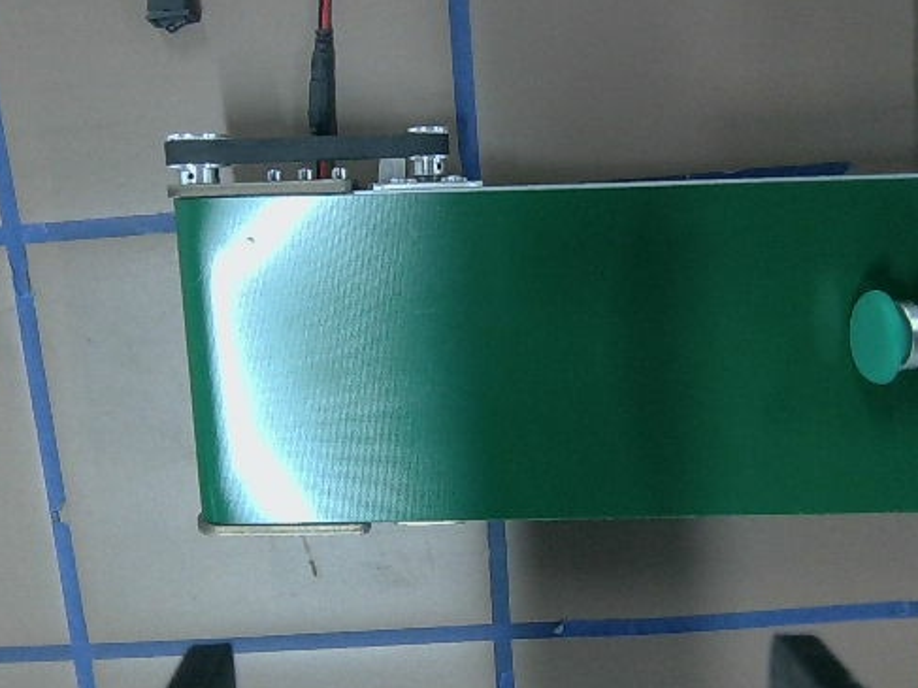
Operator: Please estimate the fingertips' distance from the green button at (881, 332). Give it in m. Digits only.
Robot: 0.266
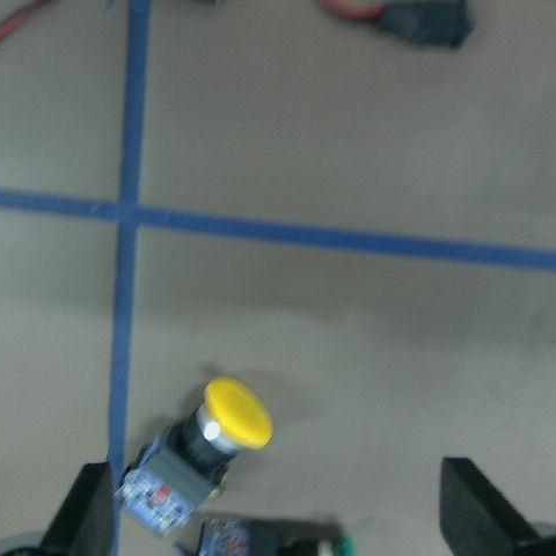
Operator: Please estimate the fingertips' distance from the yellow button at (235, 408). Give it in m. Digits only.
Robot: 0.093
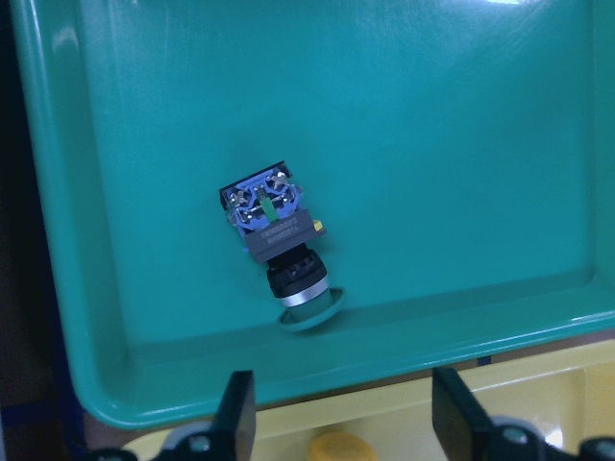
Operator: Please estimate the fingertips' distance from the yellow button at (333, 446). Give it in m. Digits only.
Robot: 0.102
